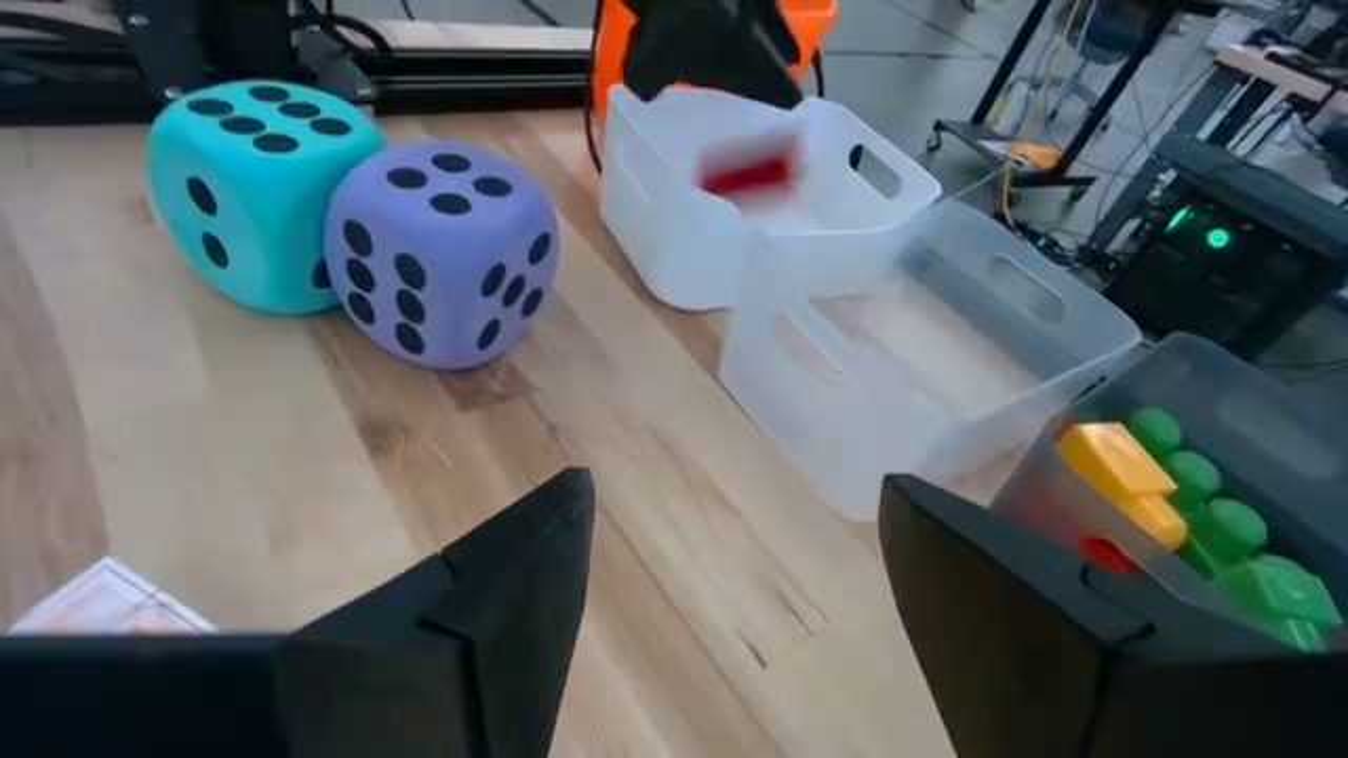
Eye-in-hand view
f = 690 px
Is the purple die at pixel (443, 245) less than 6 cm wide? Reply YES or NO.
NO
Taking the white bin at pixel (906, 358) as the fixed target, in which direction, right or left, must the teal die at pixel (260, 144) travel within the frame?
Right
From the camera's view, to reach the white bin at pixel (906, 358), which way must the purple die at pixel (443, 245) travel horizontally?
Right
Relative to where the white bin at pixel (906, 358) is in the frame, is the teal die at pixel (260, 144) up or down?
Up
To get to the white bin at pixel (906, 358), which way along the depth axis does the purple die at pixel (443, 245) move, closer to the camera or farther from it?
Farther
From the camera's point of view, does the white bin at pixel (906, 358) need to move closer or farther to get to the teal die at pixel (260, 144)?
Closer
